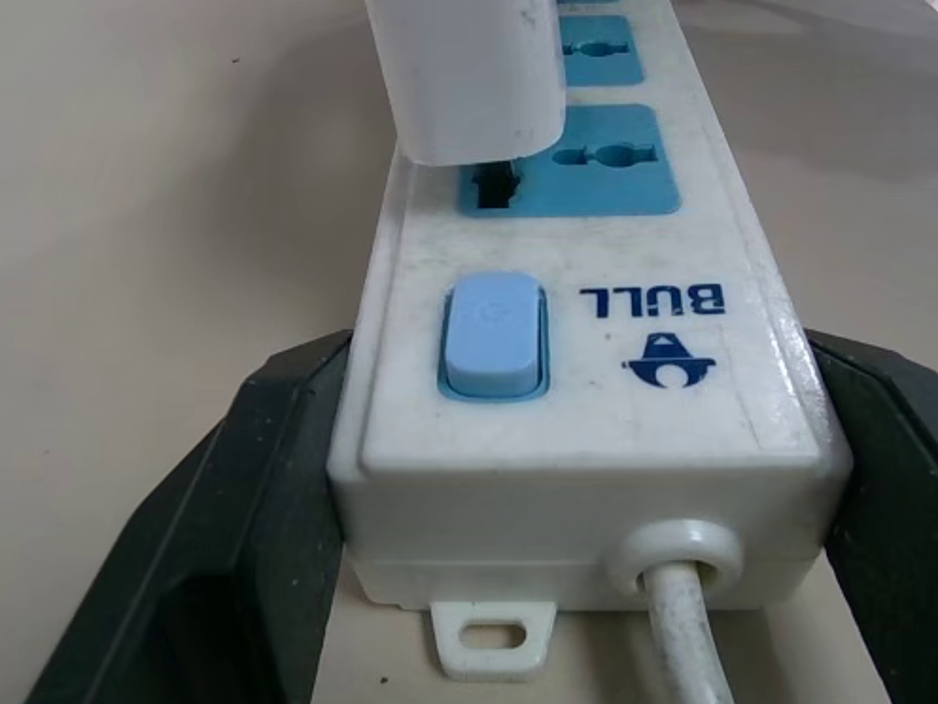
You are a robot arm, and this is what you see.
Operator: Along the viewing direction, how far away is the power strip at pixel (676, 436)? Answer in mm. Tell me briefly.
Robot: The distance from the camera to the power strip at pixel (676, 436) is 80 millimetres.
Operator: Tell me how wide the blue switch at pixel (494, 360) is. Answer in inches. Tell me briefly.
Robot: Side to side, the width of the blue switch at pixel (494, 360) is about 0.5 inches.
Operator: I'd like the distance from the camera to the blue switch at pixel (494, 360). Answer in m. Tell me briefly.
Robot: From the lens, the blue switch at pixel (494, 360) is about 0.085 metres away.
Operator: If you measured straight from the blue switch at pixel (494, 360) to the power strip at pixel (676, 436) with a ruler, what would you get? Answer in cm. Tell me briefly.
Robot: The blue switch at pixel (494, 360) and the power strip at pixel (676, 436) are 2.1 centimetres apart.
